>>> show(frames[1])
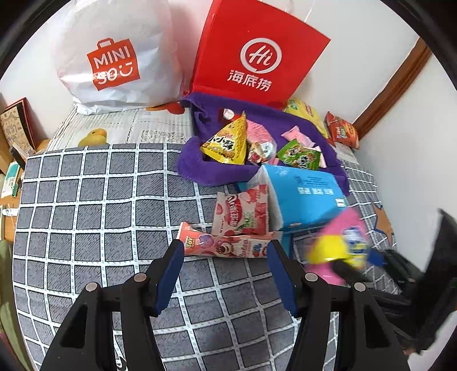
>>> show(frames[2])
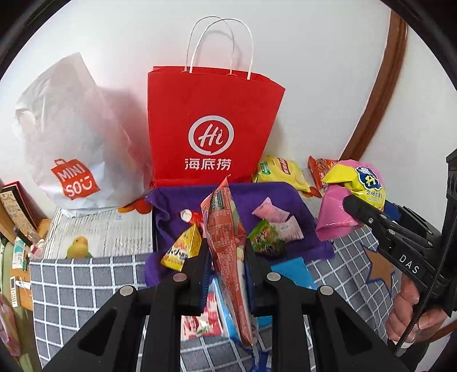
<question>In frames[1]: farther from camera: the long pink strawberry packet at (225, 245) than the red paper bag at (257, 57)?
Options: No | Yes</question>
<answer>No</answer>
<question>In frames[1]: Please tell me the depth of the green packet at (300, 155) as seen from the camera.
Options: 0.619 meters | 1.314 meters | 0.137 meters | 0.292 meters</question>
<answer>0.292 meters</answer>
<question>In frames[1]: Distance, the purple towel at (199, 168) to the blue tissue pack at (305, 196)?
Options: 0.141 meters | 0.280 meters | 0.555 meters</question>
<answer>0.141 meters</answer>
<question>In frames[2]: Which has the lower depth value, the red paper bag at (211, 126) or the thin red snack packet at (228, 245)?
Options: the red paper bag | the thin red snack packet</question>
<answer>the thin red snack packet</answer>
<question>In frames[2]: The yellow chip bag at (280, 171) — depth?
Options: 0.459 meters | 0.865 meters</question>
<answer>0.459 meters</answer>
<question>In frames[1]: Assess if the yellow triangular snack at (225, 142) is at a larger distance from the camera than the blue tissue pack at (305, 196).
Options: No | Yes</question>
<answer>Yes</answer>
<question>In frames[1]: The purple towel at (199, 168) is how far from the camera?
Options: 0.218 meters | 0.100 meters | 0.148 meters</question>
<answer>0.218 meters</answer>
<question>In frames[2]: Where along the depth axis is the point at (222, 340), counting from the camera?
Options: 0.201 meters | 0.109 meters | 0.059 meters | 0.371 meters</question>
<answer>0.201 meters</answer>
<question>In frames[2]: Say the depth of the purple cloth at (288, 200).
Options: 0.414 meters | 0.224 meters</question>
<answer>0.414 meters</answer>
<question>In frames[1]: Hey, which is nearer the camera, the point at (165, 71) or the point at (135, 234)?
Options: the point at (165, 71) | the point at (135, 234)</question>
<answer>the point at (135, 234)</answer>
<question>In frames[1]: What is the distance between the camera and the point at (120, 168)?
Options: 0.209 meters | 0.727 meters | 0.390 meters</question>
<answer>0.209 meters</answer>
